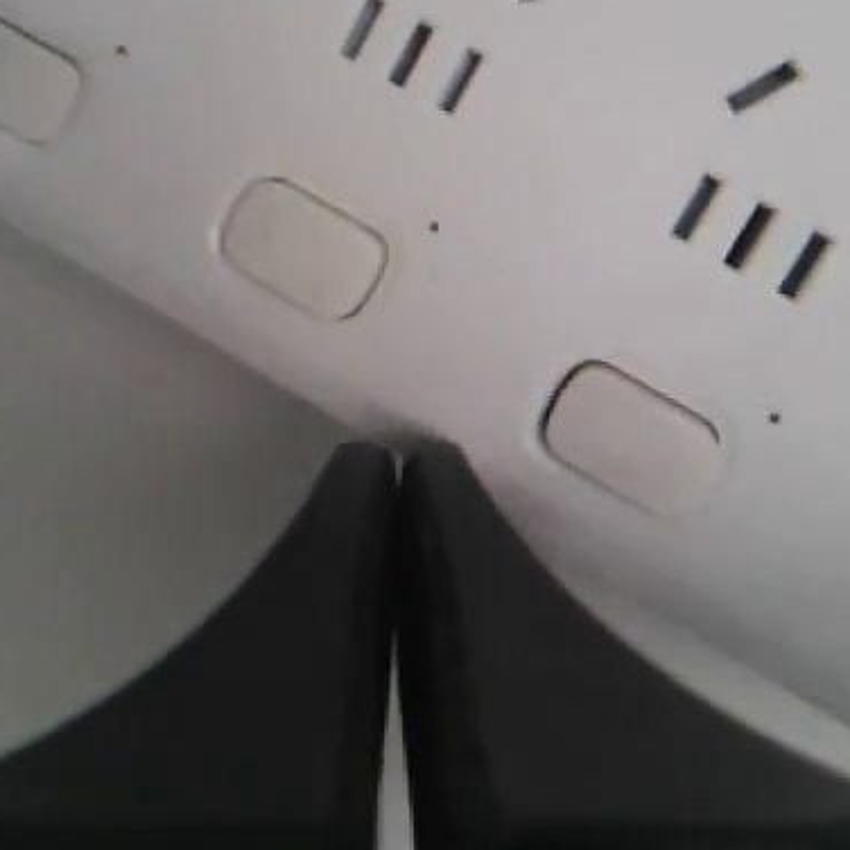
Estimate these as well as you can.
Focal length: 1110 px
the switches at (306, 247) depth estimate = 12.7 cm
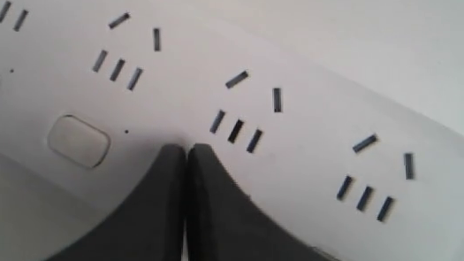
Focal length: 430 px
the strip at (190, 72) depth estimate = 13.6 cm
